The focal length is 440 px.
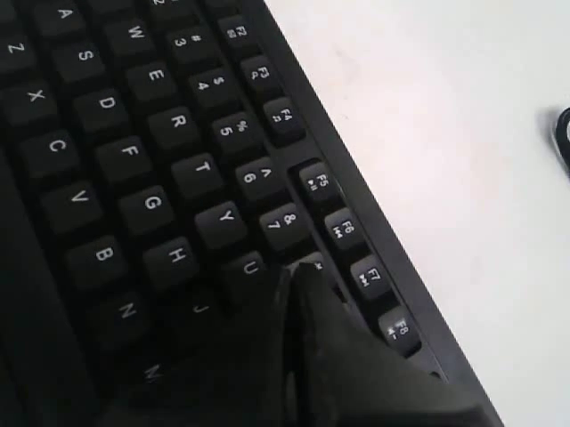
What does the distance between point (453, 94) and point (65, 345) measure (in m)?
0.198

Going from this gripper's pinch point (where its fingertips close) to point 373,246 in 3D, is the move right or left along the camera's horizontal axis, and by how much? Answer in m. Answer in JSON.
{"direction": "right", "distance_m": 0.030}

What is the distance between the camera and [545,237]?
208 millimetres

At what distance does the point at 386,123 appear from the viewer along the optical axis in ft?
0.667

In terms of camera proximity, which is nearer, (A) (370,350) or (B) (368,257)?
(A) (370,350)

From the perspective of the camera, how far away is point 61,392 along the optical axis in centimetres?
11.9

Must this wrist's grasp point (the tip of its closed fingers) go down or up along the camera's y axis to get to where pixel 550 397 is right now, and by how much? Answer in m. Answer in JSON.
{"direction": "down", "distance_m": 0.050}

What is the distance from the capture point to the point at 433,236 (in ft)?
0.626

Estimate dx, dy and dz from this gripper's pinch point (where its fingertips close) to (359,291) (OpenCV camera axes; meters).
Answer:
(0.024, -0.001, 0.027)

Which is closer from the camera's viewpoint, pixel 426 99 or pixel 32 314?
pixel 32 314

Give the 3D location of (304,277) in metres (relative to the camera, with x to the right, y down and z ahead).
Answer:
(0.005, 0.020, 0.104)

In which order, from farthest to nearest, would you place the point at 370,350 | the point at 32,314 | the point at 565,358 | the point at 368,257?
the point at 565,358 > the point at 368,257 > the point at 32,314 > the point at 370,350

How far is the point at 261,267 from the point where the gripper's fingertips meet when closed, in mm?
26

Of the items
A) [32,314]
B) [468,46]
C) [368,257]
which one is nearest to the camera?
[32,314]

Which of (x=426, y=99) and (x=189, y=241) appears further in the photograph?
(x=426, y=99)

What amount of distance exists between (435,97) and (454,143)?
0.083ft

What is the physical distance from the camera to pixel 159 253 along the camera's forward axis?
0.136 meters

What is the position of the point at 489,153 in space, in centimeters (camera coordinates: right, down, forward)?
(9.9, -2.0, 21.5)

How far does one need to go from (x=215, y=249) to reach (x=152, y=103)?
5.5cm

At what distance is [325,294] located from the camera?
0.314ft

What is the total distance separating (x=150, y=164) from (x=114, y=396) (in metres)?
0.069

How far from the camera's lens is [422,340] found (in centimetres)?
15.0

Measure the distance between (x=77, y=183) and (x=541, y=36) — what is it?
258 millimetres

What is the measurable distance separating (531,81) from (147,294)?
22.4 cm

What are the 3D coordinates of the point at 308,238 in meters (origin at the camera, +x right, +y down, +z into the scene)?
(0.008, 0.015, 0.150)

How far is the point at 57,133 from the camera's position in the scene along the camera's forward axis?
0.460ft

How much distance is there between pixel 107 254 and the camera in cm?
13.2
